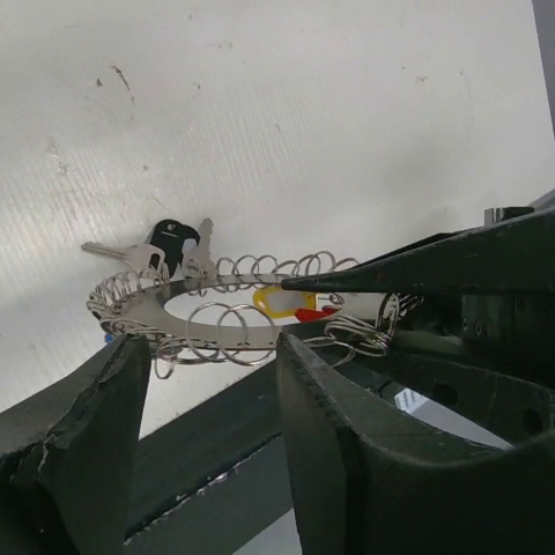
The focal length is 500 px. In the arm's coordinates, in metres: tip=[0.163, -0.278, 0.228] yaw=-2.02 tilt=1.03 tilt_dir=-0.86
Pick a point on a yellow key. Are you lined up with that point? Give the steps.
Yellow key: pixel (278, 301)
Where the gripper would land if lowered vertically: (37, 317)
Offset right in the picture ≈ 0.064 m
Offset up in the picture ≈ 0.012 m
Picture right, in the arm's axes = (cos(yaw), sin(yaw)) = (cos(-2.02), sin(-2.02)) = (-0.434, -0.901)
Picture up, in the arm's axes = (-sin(yaw), cos(yaw)) = (0.901, -0.434)
Move = offset right × picture right + offset up × picture up = 0.064 × (-0.434, -0.901) + 0.012 × (0.901, -0.434) = (-0.017, -0.063) m
Goal = tip + move = (0.163, -0.278) + (-0.017, -0.063) = (0.146, -0.341) m
Length of the move = √((-0.017)² + (-0.063)²) = 0.065 m
Lined up (within 0.02 m)? 0.065 ≥ 0.02, so no
